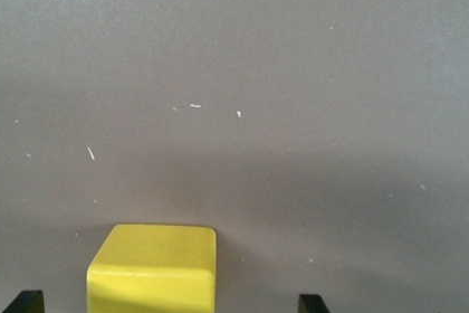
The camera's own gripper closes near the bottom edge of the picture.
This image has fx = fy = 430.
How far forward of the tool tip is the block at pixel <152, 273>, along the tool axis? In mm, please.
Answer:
5 mm
